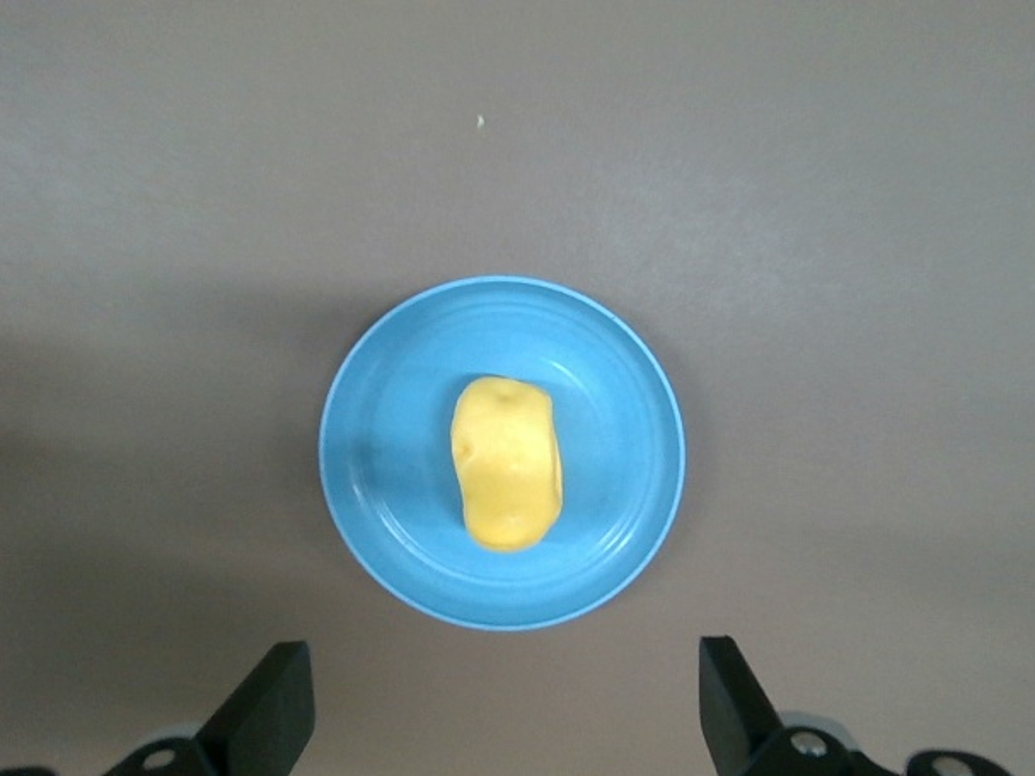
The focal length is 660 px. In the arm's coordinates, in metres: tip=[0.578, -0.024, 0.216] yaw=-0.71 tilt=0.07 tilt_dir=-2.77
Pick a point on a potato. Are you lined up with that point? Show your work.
Potato: pixel (502, 464)
Spot straight below the gripper: (533, 479)
Offset right in the picture ~ -0.015 m
Offset up in the picture ~ 0.008 m
Picture right, in the arm's axes = (cos(yaw), sin(yaw)) = (cos(-0.71), sin(-0.71)) = (0.758, -0.652)
Picture up, in the arm's axes = (-sin(yaw), cos(yaw)) = (0.652, 0.758)
Move = offset right * picture right + offset up * picture up = -0.015 * (0.758, -0.652) + 0.008 * (0.652, 0.758) = (-0.006, 0.016) m
Goal = tip + move = (0.578, -0.024) + (-0.006, 0.016) = (0.572, -0.008) m
Distance to move = sqrt((-0.006)**2 + 0.016**2) = 0.017 m
Lined up (within 0.02 m)? 0.017 < 0.02, so yes
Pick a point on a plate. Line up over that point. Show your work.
Plate: pixel (391, 461)
Spot straight below the gripper: (533, 479)
Offset right in the picture ~ -0.081 m
Offset up in the picture ~ -0.001 m
Picture right, in the arm's axes = (cos(yaw), sin(yaw)) = (cos(-0.71), sin(-0.71)) = (0.758, -0.652)
Picture up, in the arm's axes = (-sin(yaw), cos(yaw)) = (0.652, 0.758)
Move = offset right * picture right + offset up * picture up = -0.081 * (0.758, -0.652) + (-0.001) * (0.652, 0.758) = (-0.062, 0.052) m
Goal = tip + move = (0.578, -0.024) + (-0.062, 0.052) = (0.516, 0.028) m
Distance to move = sqrt((-0.062)**2 + 0.052**2) = 0.081 m
Lined up already (within 0.02 m)? 0.081 >= 0.02, so no
